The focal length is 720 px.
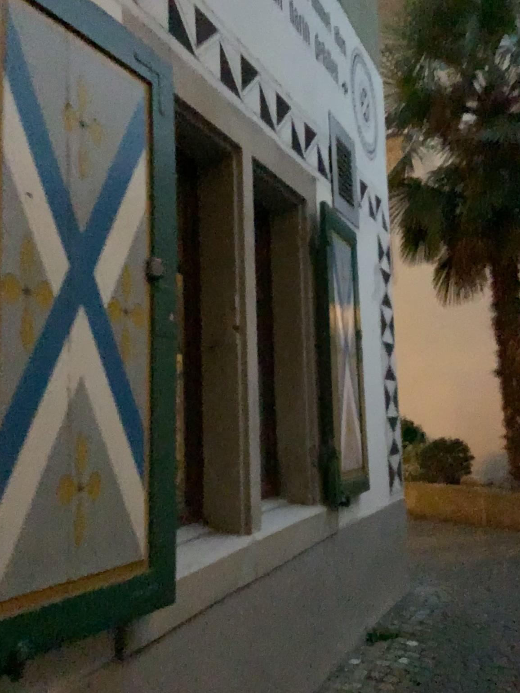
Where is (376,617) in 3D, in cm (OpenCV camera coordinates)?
(66, 153, 410)

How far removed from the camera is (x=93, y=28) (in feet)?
5.86

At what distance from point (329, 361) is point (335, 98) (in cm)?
166

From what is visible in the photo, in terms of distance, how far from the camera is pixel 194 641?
2.28 meters

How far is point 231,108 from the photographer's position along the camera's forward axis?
2.83 metres

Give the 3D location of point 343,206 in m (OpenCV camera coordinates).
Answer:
(0.50, -0.84, 4.31)

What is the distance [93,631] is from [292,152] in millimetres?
2511

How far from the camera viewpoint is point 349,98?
15.3 feet

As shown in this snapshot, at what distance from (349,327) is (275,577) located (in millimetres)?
1651

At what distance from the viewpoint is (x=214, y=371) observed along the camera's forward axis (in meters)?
2.85

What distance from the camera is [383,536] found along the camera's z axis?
4600mm

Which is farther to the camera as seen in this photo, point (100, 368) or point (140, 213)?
point (140, 213)

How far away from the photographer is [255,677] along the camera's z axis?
267cm

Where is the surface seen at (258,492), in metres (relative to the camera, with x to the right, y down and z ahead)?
(-0.01, 0.65, 3.19)

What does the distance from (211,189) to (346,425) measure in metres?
1.64

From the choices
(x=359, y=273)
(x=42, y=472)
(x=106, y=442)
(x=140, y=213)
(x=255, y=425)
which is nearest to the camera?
(x=42, y=472)

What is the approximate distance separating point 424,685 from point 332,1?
3.99 metres

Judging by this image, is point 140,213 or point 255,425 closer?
point 140,213

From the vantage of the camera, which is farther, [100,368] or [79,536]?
[100,368]

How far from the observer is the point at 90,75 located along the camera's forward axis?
5.77ft

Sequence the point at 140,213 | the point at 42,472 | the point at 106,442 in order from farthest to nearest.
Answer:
the point at 140,213
the point at 106,442
the point at 42,472

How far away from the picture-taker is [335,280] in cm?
403

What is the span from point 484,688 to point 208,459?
166 centimetres
